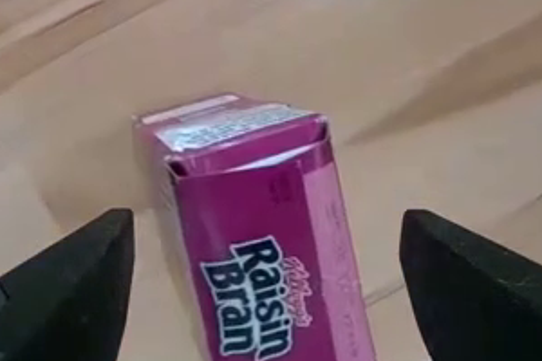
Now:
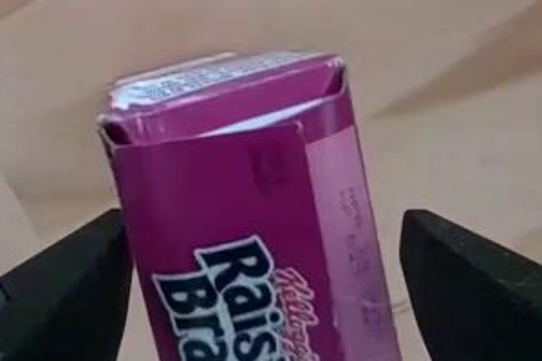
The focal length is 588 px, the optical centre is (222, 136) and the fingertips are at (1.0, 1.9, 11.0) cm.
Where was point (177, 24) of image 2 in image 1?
[189, 68]
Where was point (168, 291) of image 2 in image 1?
[211, 273]
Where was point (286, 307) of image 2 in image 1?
[290, 283]
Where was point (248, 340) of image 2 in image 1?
[265, 306]
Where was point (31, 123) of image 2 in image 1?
[66, 151]
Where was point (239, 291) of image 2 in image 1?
[259, 272]
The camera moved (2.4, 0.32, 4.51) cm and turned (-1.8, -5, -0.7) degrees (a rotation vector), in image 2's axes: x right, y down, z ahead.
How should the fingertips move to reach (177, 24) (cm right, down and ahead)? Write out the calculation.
Same point in image 1: (189, 68)
Lens distortion: small
Corrected for the turn = (189, 68) rotated by (1.8, 5, 0.7) degrees = (241, 49)
Disparity in x = 241 - 177 = 64 px
Pixels from centre = 241 - 222 = 19 px
Depth = (focal length * move right - pixels from centre * move ahead) / disparity = (588 * 2.4 - 19 * 4.51) / 64 = (1411.2 - 85.69) / 64 = 1325.51 / 64 = 20.7 cm
Right of the camera = (x - centre x) * depth / focal length = (177 - 222) * 20.7 / 588 = -1.6 cm
Down from the camera = (y - centre y) * depth / focal length = (24 - 136) * 20.7 / 588 = -3.9 cm
From the fingertips = (right, down, depth) - fingertips = (-1.6, -3.9, 20.7) - (1.0, 1.9, 11.0) = (-2.6, -5.8, 9.7) cm
Would the fingertips close on that exact spot? no
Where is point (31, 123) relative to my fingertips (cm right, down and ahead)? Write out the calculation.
Same point in image 1: (66, 151)
Lens distortion: small
Corrected for the turn = (66, 151) rotated by (1.8, 5, 0.7) degrees = (120, 131)
Disparity in x = 120 - 31 = 89 px
Pixels from centre = 120 - 222 = -102 px
Depth = (focal length * move right - pixels from centre * move ahead) / disparity = (588 * 2.4 - (-102) * 4.51) / 89 = (1411.2 - (-460.02)) / 89 = 1871.22 / 89 = 21.0 cm
Right of the camera = (x - centre x) * depth / focal length = (31 - 222) * 21.0 / 588 = -6.8 cm
Down from the camera = (y - centre y) * depth / focal length = (123 - 136) * 21.0 / 588 = -0.5 cm
From the fingertips = (right, down, depth) - fingertips = (-6.8, -0.5, 21.0) - (1.0, 1.9, 11.0) = (-7.8, -2.4, 10.0) cm
Would the fingertips close on that exact spot? no
